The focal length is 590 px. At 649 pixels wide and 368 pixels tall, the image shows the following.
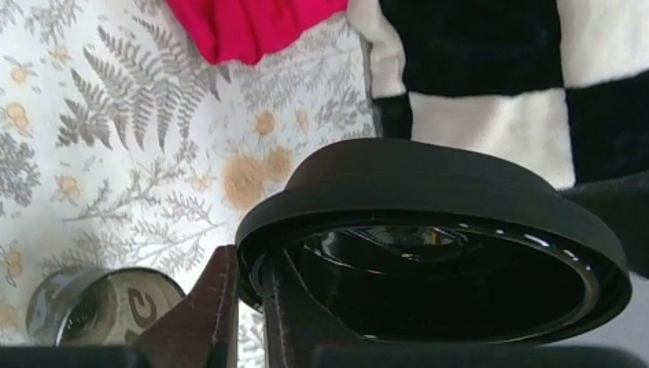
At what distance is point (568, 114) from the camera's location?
1.731 ft

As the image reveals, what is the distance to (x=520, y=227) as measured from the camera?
0.12 metres

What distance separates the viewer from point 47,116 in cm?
38.0

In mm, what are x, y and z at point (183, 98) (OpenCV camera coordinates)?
(-112, -67, 455)

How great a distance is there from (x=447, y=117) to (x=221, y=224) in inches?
9.34

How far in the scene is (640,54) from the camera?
1.661 feet

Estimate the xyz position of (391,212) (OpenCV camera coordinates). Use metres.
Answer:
(0.013, 0.005, 0.116)

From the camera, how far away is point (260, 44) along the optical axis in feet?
1.57

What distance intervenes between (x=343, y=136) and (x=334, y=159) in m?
0.46

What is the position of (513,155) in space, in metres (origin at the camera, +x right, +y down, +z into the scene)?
(0.168, -0.025, 0.549)

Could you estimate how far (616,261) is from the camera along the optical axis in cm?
12.7

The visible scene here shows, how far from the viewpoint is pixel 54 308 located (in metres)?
0.33

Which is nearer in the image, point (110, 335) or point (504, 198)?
point (504, 198)

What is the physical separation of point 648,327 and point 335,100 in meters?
0.51

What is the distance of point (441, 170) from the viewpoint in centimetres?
12.4

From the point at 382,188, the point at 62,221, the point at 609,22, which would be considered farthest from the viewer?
the point at 609,22

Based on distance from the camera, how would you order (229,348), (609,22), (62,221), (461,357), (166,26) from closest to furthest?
(461,357), (229,348), (62,221), (166,26), (609,22)

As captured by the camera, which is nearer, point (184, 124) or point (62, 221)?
point (62, 221)

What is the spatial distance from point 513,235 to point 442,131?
46.6 cm

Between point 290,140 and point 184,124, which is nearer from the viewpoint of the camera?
point 184,124

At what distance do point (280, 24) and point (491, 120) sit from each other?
206mm

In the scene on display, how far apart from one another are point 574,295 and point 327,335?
3.15 inches

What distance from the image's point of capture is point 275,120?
52.5 centimetres
